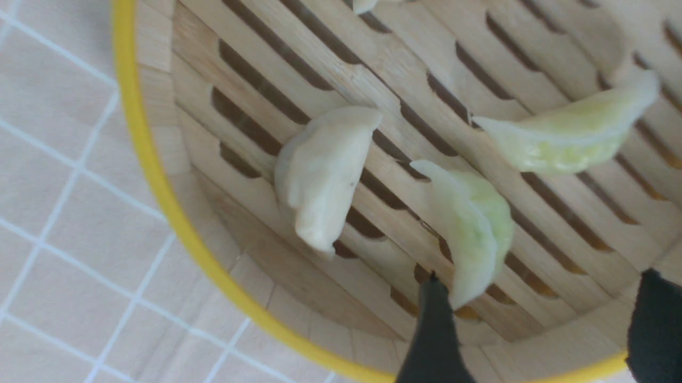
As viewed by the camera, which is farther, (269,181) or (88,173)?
(88,173)

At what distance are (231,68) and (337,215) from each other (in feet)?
0.202

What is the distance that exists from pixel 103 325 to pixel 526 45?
20.3cm

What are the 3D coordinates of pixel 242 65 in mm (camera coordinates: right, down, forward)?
(-37, -46, 165)

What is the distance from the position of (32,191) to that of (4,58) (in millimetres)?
53

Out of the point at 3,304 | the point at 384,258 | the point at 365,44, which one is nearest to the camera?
the point at 365,44

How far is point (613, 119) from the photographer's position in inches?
6.42

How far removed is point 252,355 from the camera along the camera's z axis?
216mm

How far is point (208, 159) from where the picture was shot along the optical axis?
0.551ft

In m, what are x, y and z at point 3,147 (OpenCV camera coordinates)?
(-0.139, -0.021, 0.193)

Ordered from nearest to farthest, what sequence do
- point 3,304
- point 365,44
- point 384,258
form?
point 365,44, point 384,258, point 3,304

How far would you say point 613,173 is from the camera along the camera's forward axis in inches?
6.86

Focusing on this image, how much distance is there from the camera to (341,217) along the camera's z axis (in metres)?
0.167

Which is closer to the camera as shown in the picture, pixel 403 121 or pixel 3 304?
pixel 403 121

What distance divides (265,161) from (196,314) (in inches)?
3.31

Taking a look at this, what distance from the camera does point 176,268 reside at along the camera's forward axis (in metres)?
0.206

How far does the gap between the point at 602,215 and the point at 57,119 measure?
0.211m

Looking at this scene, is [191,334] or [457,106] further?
[191,334]

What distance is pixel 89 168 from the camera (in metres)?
0.196

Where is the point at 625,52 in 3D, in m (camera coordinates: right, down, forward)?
(0.091, -0.049, 0.162)

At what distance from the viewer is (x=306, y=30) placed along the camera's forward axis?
16.0 cm

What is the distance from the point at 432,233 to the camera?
0.581ft

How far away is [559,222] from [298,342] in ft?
0.343
